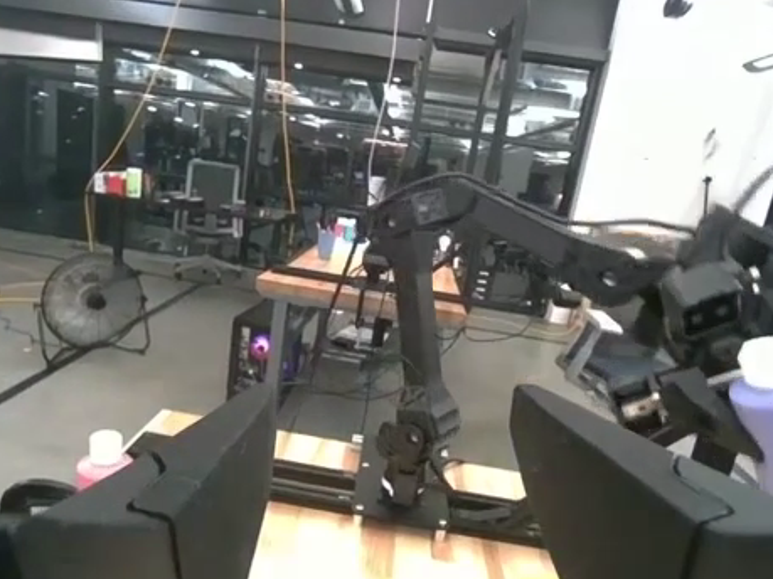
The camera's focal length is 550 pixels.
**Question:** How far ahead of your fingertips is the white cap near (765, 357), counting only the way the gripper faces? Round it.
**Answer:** 23 centimeters.

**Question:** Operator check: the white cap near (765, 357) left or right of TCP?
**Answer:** Right.

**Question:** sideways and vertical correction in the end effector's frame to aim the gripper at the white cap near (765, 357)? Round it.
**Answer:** Right by 27 centimeters, down by 10 centimeters.

